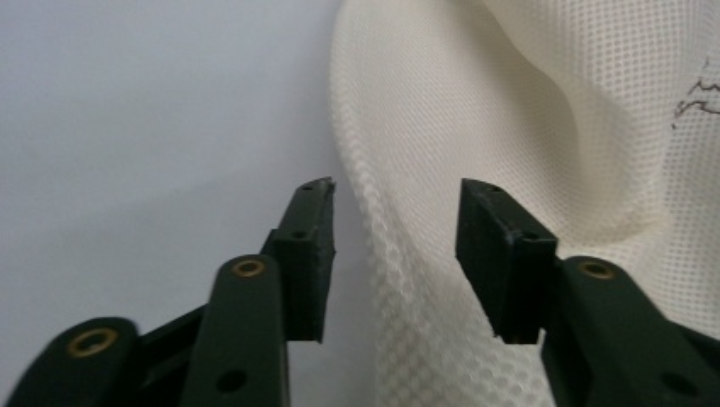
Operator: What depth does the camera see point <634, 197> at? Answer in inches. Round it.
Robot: Roughly 7 inches
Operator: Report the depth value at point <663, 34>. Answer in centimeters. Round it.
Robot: Roughly 16 centimeters
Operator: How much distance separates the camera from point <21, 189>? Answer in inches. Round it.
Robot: Roughly 6 inches
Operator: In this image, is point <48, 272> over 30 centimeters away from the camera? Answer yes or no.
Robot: No
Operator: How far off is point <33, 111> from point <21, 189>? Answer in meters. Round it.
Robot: Roughly 0.04 meters
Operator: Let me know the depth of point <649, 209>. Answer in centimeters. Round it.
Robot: Roughly 18 centimeters
